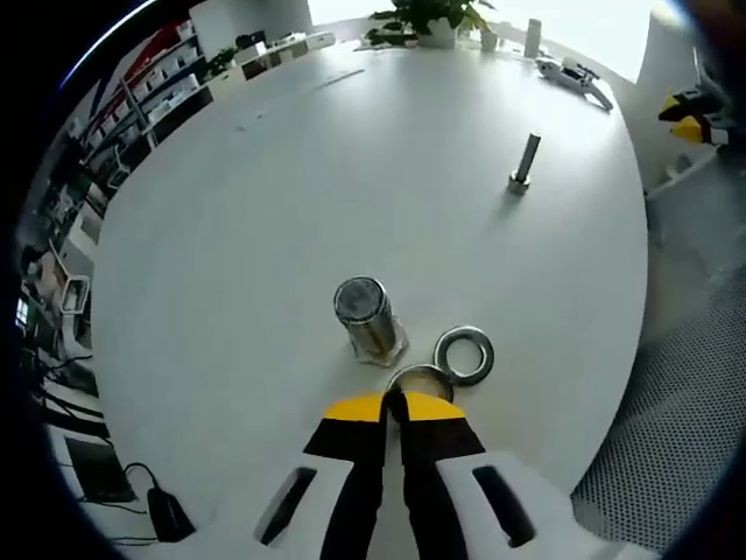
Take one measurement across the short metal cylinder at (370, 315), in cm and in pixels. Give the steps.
Actual size ≈ 1.7 cm
Edges: (346, 328), (389, 306)
Size in pixels = sqrt((389 - 346)^2 + (328 - 306)^2) = 48 px
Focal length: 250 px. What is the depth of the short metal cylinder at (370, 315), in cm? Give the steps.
Depth = focal length * actual size / size in pixels = 250 * 1.7 / 48 = 8.9 cm
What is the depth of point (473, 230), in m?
0.174
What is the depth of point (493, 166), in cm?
20.6
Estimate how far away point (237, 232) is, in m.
0.195
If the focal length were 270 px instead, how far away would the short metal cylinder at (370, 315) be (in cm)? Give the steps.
Depth = focal length * actual size / size in pixels = 270 * 1.7 / 48 = 9.6 cm
